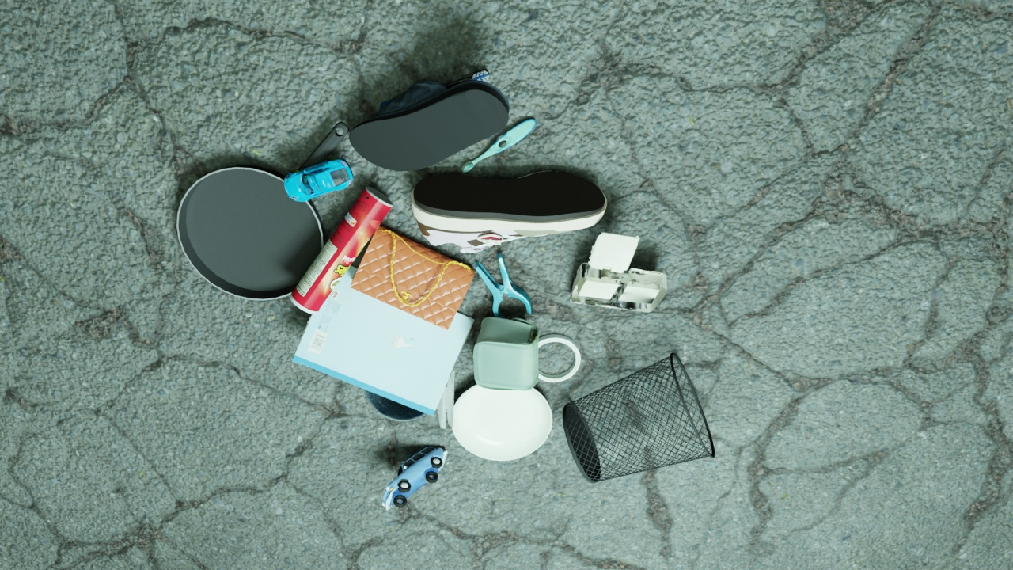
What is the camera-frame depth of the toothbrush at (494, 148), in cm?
109.5
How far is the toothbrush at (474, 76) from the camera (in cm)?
105.8
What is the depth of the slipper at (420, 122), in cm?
103.5
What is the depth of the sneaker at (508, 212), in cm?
111.8
